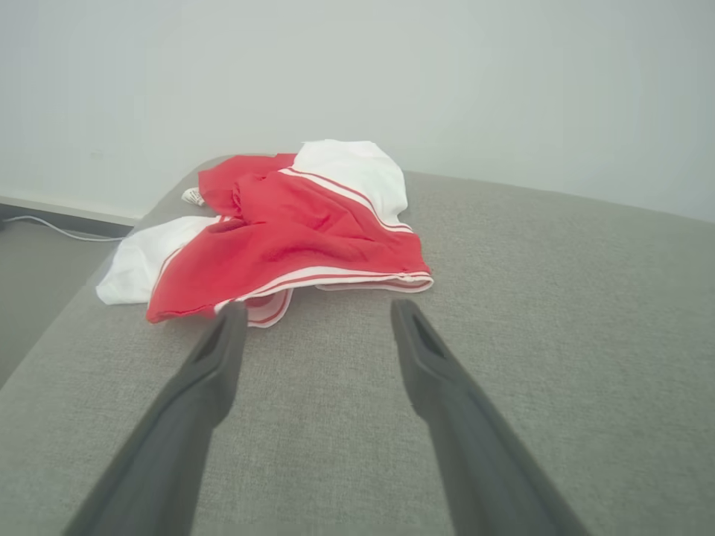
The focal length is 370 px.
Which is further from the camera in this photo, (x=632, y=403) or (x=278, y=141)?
(x=278, y=141)

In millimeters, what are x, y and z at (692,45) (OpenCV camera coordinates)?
(483, -323, 550)

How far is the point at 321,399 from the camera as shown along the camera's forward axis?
0.710 ft

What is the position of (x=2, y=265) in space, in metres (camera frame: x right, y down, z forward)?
(-0.825, -0.009, 0.760)

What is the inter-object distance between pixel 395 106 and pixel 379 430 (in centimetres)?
56.4

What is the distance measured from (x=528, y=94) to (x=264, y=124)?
1.461 ft

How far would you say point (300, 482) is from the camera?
18.5 centimetres

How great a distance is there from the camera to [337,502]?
181mm

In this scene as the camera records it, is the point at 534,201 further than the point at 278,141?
No

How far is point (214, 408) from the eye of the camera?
7.6 cm

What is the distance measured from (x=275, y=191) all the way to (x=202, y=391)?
261mm

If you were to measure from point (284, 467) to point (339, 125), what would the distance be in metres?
0.593

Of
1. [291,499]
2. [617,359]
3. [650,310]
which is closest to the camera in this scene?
[291,499]

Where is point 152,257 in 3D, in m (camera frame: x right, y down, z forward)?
(-0.150, -0.008, 0.255)

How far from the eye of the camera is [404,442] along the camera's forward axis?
0.676ft

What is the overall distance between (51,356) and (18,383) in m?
0.024

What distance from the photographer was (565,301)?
31.1cm

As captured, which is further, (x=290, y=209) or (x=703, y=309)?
(x=703, y=309)

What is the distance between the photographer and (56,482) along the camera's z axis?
0.555ft

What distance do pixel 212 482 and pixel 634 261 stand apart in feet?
1.372

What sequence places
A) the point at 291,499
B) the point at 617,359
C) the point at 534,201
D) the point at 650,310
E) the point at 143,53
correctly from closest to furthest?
1. the point at 291,499
2. the point at 617,359
3. the point at 650,310
4. the point at 534,201
5. the point at 143,53

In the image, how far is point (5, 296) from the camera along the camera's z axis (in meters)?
0.695

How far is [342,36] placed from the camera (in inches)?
22.71
